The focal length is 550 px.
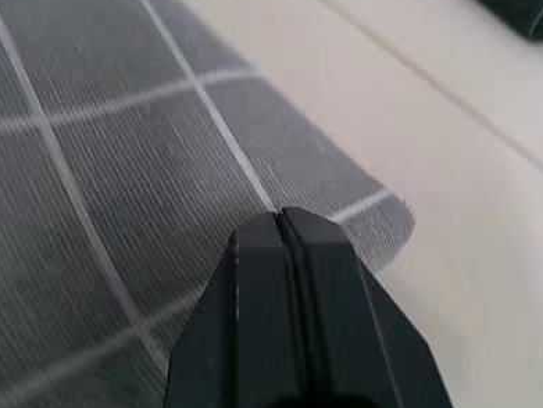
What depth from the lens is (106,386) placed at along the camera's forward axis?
79 millimetres

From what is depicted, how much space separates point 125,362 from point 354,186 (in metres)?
0.07

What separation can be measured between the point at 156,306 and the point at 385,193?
2.60 inches

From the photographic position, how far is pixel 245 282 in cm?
6.8

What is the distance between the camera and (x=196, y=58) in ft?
0.41

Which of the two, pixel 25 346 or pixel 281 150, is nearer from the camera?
pixel 25 346

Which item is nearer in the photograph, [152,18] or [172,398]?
[172,398]

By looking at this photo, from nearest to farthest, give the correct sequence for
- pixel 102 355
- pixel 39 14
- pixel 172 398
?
1. pixel 172 398
2. pixel 102 355
3. pixel 39 14

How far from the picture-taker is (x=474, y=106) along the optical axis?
9.43 inches

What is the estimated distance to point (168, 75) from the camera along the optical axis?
0.12m

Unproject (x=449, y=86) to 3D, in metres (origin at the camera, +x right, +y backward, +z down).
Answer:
(0.079, -0.244, -0.052)

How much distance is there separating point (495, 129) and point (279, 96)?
0.430 feet

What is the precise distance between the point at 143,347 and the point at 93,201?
2.7 centimetres

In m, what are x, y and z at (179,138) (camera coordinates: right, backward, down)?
(-0.018, -0.110, -0.013)

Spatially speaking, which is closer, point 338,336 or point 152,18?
point 338,336

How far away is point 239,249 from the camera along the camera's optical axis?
0.07 metres

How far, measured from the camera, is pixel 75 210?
3.57 inches

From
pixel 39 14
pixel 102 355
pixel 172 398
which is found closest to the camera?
pixel 172 398

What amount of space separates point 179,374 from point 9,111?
62 mm

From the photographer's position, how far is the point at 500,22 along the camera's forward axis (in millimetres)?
322

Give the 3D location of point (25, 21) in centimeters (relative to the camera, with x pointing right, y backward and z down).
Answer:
(-5.0, -10.9, -3.7)

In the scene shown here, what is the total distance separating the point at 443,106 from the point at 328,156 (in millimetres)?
121

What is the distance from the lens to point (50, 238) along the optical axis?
0.283 feet
